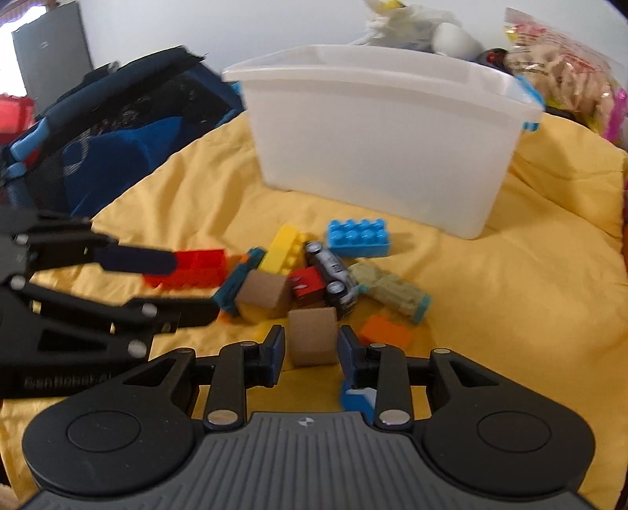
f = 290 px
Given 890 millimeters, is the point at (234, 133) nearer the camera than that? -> yep
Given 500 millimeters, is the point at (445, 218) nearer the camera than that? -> yep
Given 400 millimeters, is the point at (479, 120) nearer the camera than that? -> yep
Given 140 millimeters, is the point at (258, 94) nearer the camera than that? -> nope
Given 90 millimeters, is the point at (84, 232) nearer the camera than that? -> nope
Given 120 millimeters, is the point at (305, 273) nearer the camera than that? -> nope
